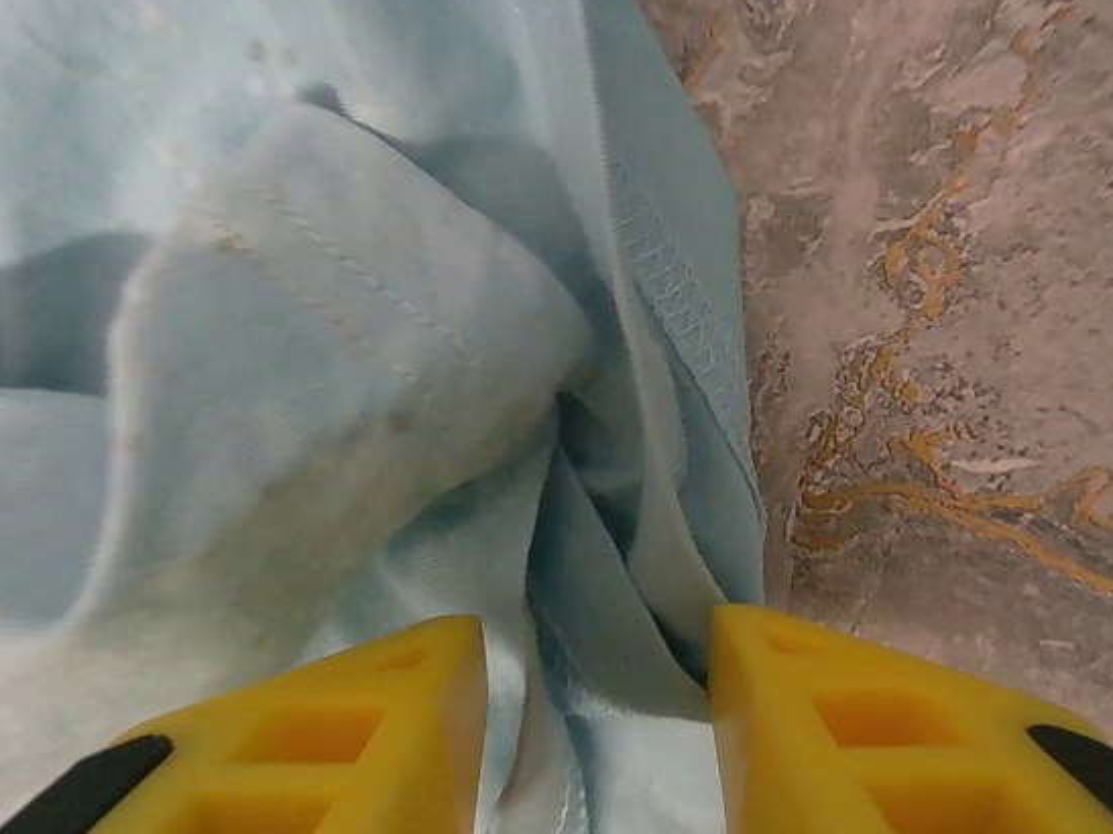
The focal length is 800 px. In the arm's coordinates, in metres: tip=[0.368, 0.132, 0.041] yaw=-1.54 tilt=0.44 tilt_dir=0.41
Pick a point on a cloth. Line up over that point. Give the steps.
Cloth: at (336, 310)
Spot straight below the gripper: (610, 610)
Offset right in the picture ≈ -0.026 m
Offset up in the picture ≈ 0.041 m
Picture right, in the arm's axes = (cos(yaw), sin(yaw)) = (cos(-1.54), sin(-1.54)) = (0.031, -1.000)
Picture up, in the arm's axes = (-sin(yaw), cos(yaw)) = (1.000, 0.031)
Move = offset right · picture right + offset up · picture up = -0.026 · (0.031, -1.000) + 0.041 · (1.000, 0.031) = (0.040, 0.027) m
New position = tip + move = (0.368, 0.132) + (0.040, 0.027) = (0.408, 0.159) m
Distance to move = √(0.040² + 0.027²) = 0.048 m
Lined up before moving (within 0.02 m)? 0.048 ≥ 0.02, so no
